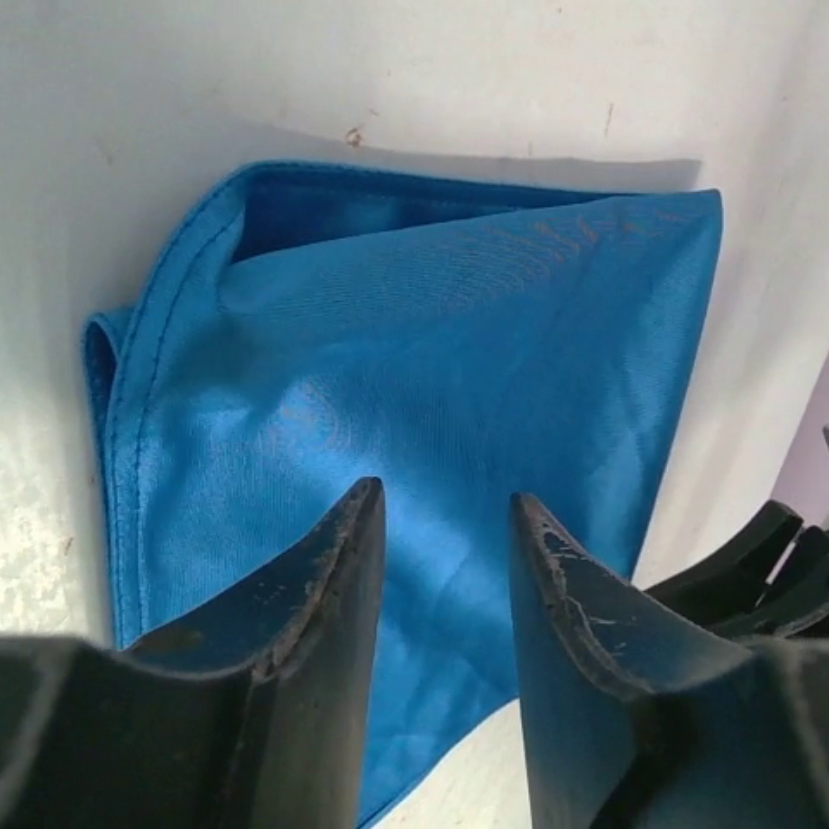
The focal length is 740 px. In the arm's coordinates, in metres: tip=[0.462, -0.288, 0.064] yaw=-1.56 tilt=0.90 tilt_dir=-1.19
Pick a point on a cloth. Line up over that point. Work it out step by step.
Cloth: at (425, 332)
Spot straight below the gripper: (305, 428)
Offset right in the image ~ 0.038 m
Offset up in the image ~ 0.011 m
Image right, in the arm's axes = (cos(yaw), sin(yaw)) = (cos(-1.56), sin(-1.56)) = (0.011, -1.000)
Image up, in the arm's axes = (-sin(yaw), cos(yaw)) = (1.000, 0.011)
Move = offset right * image right + offset up * image up = 0.038 * (0.011, -1.000) + 0.011 * (1.000, 0.011) = (0.011, -0.038) m
New position = tip + move = (0.462, -0.288) + (0.011, -0.038) = (0.473, -0.326) m
Length of the move = sqrt(0.011**2 + (-0.038)**2) = 0.040 m
Lined up before the move (within 0.02 m)? 0.040 >= 0.02, so no
